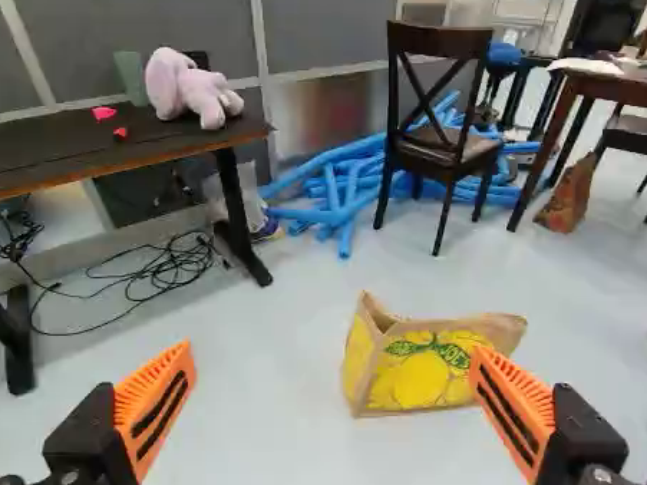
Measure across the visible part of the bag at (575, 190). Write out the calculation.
Physical size ≈ 44.2 cm
Edges: (550, 230), (596, 159)
Size in the image = √((596 − 550)² + (230 − 159)²) = 85 px
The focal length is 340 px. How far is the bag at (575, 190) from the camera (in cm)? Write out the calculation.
Distance from the camera = focal length × physical size / size in the image = 340 × 44.2 / 85 = 176.8 cm
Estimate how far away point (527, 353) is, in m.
1.241
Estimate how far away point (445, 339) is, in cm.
98.4
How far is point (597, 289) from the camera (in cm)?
150.8
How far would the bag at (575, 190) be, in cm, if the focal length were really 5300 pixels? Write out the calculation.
Distance from the camera = focal length × physical size / size in the image = 5300 × 44.2 / 85 = 2756.0 cm
